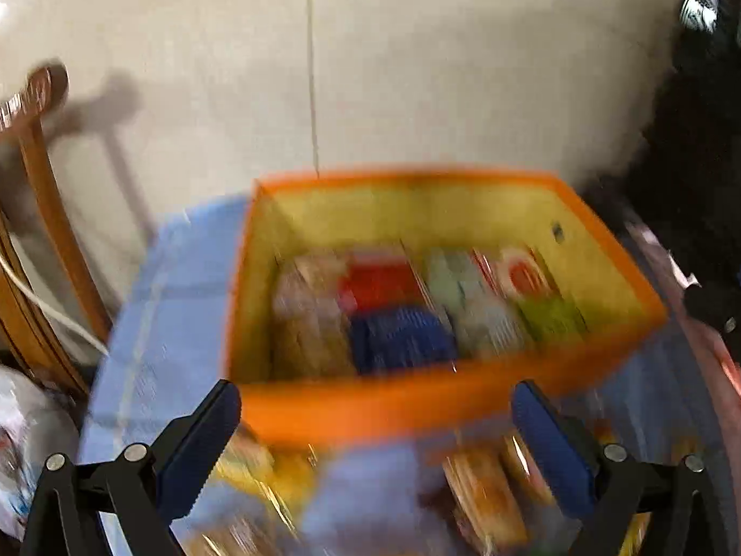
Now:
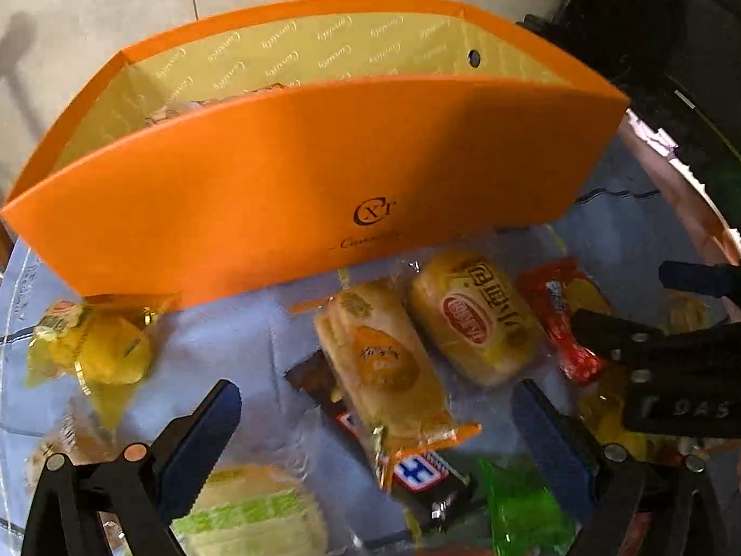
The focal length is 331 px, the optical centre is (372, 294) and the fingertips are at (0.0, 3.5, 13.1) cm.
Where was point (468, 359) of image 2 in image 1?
[537, 495]
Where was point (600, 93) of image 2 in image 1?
[655, 315]
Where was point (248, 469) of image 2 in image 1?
out of view
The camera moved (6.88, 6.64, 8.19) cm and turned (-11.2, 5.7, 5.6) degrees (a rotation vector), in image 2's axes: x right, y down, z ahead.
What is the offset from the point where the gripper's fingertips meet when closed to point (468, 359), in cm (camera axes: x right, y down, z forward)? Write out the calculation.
Same point in image 1: (537, 495)
Lens distortion: too large to triangulate
Depth by eye ≈ 13.5 cm
Right of the camera ≈ 4.1 cm
Down from the camera ≈ 2.8 cm
From the fingertips = (right, down, depth) − fingertips = (4.1, 2.8, 13.5) − (0.0, 3.5, 13.1) = (4.1, -0.7, 0.4) cm
Between the fingers? maybe
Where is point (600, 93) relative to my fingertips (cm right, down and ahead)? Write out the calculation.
Same point in image 1: (655, 315)
Lens distortion: too large to triangulate
Depth by eye ≈ 11.4 cm
Right of the camera ≈ 11.6 cm
Down from the camera ≈ -10.2 cm
From the fingertips = (right, down, depth) − fingertips = (11.6, -10.2, 11.4) − (0.0, 3.5, 13.1) = (11.6, -13.7, -1.7) cm
Between the fingers? no
